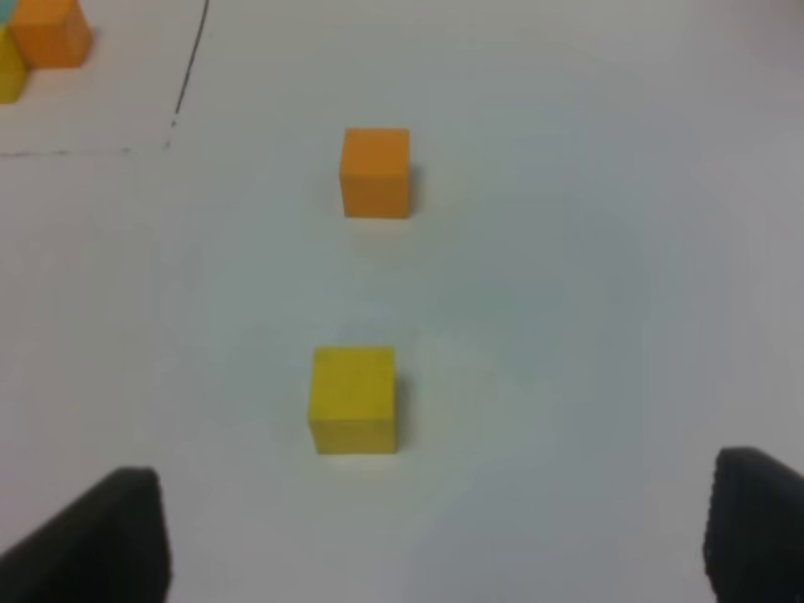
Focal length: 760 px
Q: Which direction on screen, down or up, brings the orange cube at <374, 160> to the yellow cube at <349, 415>?
A: Down
Q: Which side of the frame must the yellow cube at <349, 415> be shifted toward so it is in line with the gripper?
A: Right
Q: If the gripper moves 3 in straight forward, do its fingertips undershoot the position level with the yellow cube at <349, 415>?
A: Yes
